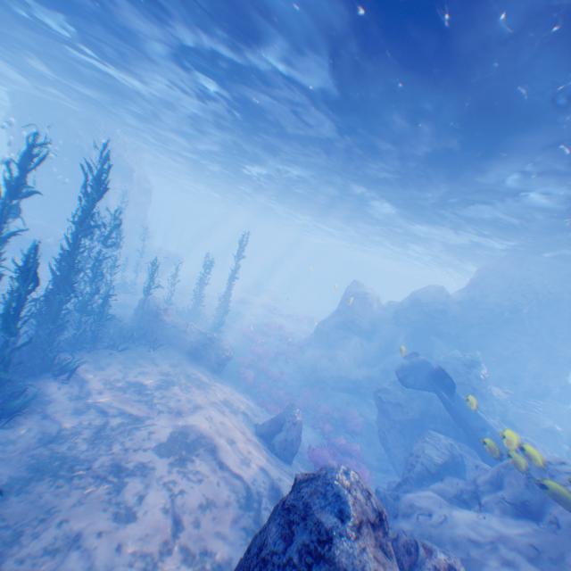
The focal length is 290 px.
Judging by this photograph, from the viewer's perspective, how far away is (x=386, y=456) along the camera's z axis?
15.8m

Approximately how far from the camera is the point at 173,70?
12.4 meters

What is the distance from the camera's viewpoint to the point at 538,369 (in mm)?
20469

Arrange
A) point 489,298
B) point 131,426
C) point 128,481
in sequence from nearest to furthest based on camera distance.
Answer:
point 128,481
point 131,426
point 489,298

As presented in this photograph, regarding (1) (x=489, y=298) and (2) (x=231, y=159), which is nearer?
(1) (x=489, y=298)

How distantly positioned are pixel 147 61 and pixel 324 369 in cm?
2009

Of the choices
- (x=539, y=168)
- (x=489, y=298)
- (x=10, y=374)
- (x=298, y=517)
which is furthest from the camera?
(x=489, y=298)

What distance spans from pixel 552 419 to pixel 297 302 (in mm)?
37318

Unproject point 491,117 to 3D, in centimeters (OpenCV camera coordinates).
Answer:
(628, -514, 872)

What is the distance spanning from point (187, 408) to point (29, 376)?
18.0ft

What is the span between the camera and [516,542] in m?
6.29

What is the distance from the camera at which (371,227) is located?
1178 inches

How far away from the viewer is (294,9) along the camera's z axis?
24.2 ft

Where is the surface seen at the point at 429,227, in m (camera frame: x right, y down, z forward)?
(11.29, -4.58, 22.38)

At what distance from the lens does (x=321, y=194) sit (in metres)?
24.0

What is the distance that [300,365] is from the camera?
22953 millimetres

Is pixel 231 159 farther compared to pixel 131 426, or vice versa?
pixel 231 159

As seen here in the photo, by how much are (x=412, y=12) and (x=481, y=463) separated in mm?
13100

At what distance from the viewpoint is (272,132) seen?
1517 cm

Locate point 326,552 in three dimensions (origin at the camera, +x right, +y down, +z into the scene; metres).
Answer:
(0.49, 3.24, 3.46)

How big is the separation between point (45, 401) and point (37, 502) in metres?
4.22

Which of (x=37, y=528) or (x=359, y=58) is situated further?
(x=359, y=58)

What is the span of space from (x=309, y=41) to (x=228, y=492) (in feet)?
40.0
